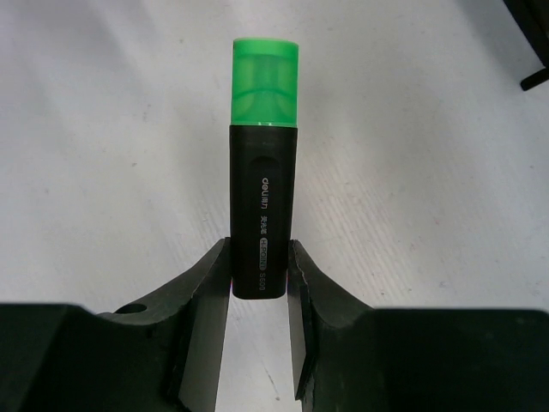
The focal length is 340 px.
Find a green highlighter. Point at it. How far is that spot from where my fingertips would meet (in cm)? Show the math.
Where the fingertips would meet: at (260, 248), depth ~ 14.9 cm
Green highlighter: at (263, 107), depth ~ 12.5 cm
Forward = object depth - fingertip depth = 12.5 - 14.9 = -2.4 cm
Right of the fingertips ~ 0.2 cm
Down from the fingertips ~ -5.5 cm
Total distance = sqrt(forward**2 + right**2 + down**2) = sqrt((-2.4)**2 + 0.2**2 + (-5.5)**2) = 6.0 cm
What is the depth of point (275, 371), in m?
0.222
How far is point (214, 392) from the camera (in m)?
0.098
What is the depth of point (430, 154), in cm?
21.3
